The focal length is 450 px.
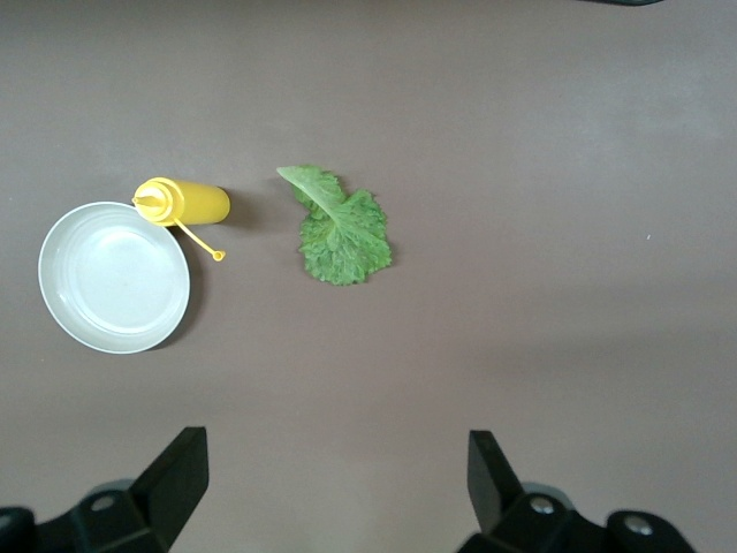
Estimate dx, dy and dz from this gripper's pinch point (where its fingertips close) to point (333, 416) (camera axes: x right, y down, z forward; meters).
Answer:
(-0.041, 0.130, 0.448)

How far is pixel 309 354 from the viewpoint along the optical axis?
60.0 cm

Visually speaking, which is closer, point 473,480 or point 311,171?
point 473,480

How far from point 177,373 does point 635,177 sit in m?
0.649

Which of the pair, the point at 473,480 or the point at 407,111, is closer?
the point at 473,480

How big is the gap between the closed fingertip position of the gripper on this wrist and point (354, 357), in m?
0.437

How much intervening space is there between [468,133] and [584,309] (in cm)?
27.1

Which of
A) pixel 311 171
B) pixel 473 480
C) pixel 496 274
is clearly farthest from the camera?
pixel 496 274

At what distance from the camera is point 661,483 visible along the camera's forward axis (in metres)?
0.607

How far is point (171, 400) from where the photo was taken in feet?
2.028

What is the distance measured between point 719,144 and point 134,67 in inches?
28.52

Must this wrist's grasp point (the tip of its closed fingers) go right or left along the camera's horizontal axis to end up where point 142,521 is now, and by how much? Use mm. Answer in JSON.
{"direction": "left", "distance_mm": 44}

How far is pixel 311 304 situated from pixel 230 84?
0.962 ft

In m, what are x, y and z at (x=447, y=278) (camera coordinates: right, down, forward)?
(0.098, 0.000, 0.576)

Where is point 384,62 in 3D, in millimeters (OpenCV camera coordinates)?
(15, -261, 537)

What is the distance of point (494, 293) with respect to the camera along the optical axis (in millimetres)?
576

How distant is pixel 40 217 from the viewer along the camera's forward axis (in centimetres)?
58.4

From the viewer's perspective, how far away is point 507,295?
0.576m

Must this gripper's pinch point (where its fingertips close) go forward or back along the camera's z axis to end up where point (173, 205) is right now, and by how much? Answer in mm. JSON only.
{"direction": "forward", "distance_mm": 269}

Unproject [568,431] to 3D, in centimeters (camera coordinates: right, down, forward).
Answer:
(26.7, 20.8, 60.1)

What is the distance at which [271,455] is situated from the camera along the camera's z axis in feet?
2.052

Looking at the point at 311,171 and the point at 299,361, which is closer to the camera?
the point at 311,171

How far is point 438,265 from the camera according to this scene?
57.4 centimetres

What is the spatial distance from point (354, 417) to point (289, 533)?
20.8cm

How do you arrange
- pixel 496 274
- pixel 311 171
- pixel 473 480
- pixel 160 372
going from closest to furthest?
pixel 473 480, pixel 311 171, pixel 496 274, pixel 160 372

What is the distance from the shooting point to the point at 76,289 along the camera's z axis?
0.587m

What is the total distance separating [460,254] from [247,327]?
0.298 meters
